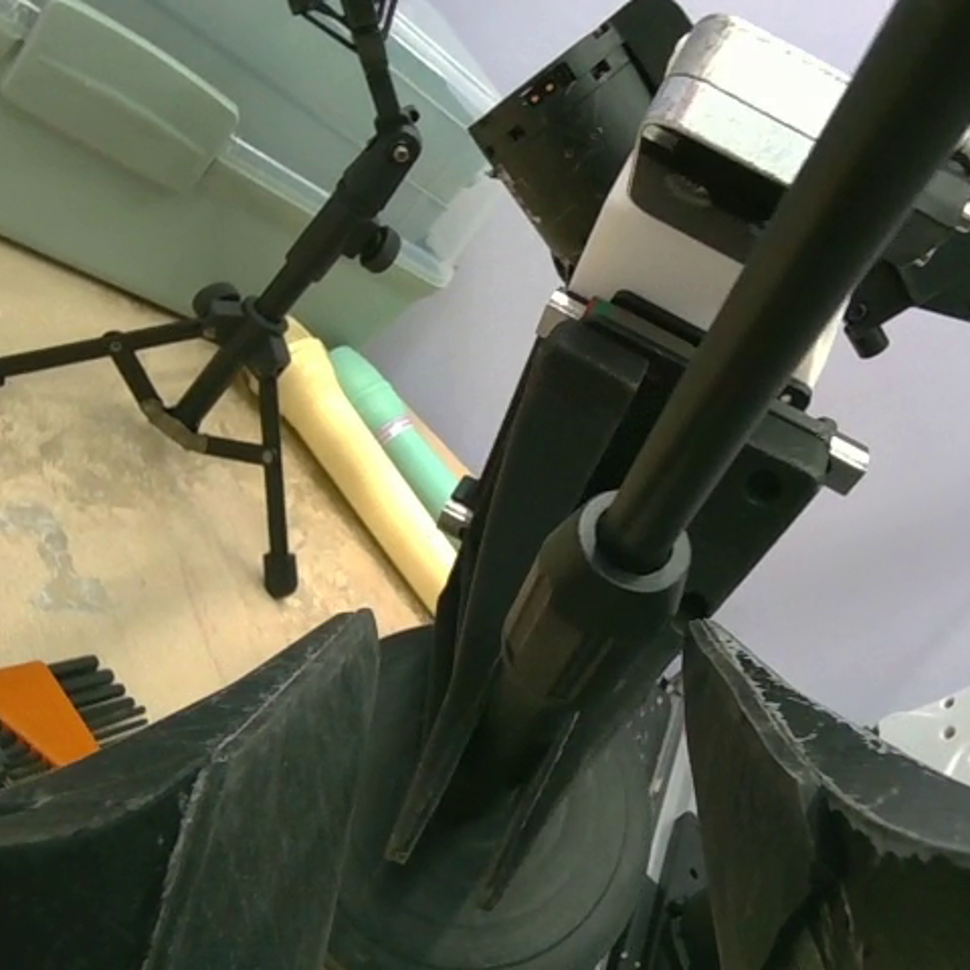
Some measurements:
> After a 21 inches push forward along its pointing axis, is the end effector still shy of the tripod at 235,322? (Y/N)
N
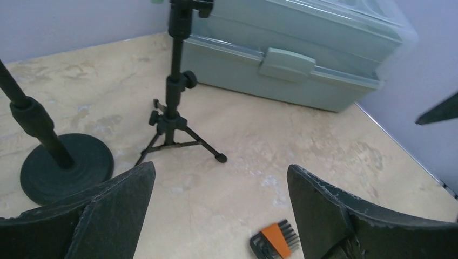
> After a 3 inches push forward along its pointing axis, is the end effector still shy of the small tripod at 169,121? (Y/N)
Y
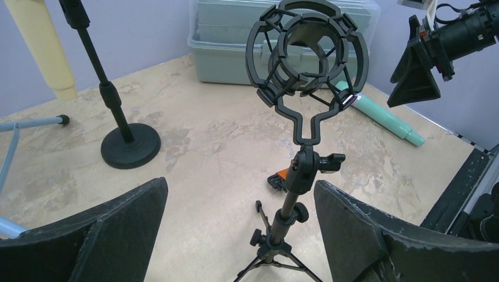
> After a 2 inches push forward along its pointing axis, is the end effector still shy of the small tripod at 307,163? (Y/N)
N
